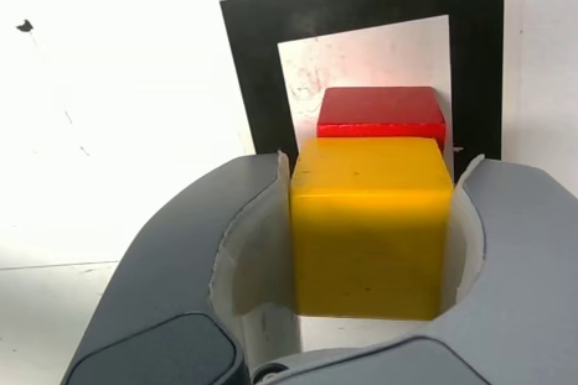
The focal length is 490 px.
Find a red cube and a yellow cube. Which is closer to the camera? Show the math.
Red cube: pixel (351, 110), depth ≈ 16.2 cm
Yellow cube: pixel (369, 196), depth ≈ 11.4 cm
Compare the depths: 11.4 < 16.2
Closer to the camera: yellow cube
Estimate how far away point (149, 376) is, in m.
0.068
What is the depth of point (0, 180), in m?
0.230
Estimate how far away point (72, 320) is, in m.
0.273
